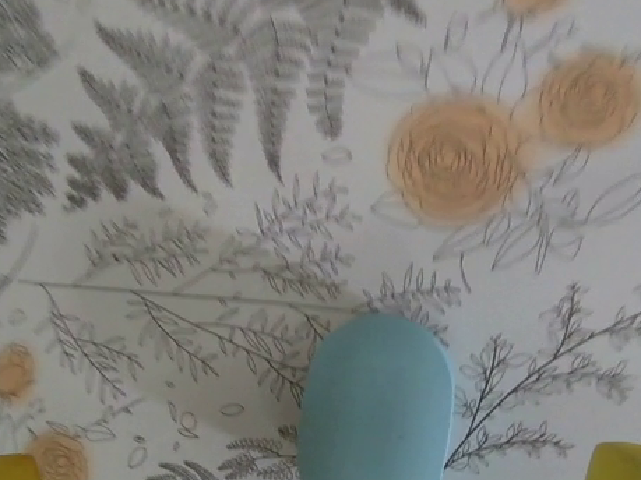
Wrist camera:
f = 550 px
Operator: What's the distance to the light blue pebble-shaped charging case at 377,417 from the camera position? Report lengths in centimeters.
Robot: 14.1 centimeters
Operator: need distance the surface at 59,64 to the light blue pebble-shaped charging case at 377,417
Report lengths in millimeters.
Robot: 175 millimeters
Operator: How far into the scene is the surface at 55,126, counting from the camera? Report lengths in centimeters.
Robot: 20.5 centimeters
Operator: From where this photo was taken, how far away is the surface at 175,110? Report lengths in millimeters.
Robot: 194 millimeters
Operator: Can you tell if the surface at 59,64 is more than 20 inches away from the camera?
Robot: No
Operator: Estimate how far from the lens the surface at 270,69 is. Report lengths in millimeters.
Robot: 188 millimeters
